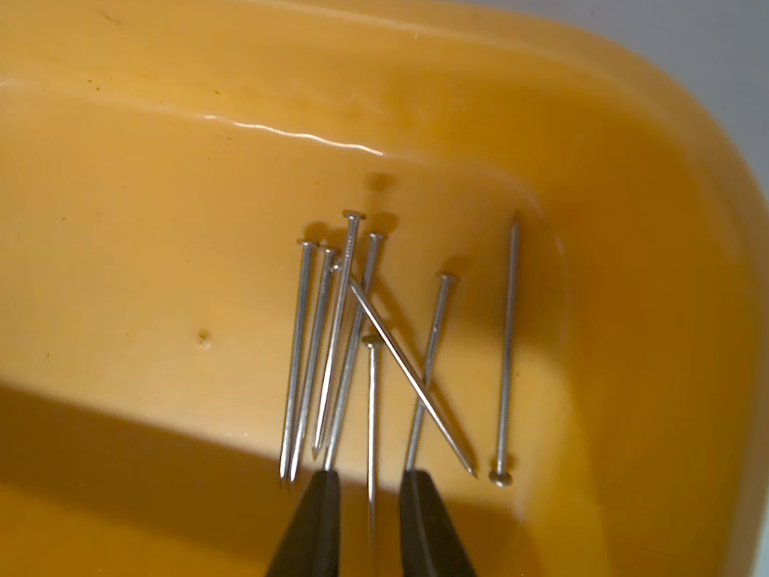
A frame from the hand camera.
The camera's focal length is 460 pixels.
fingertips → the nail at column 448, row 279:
6 centimetres
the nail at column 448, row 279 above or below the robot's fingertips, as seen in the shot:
above
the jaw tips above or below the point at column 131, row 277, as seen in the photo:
below
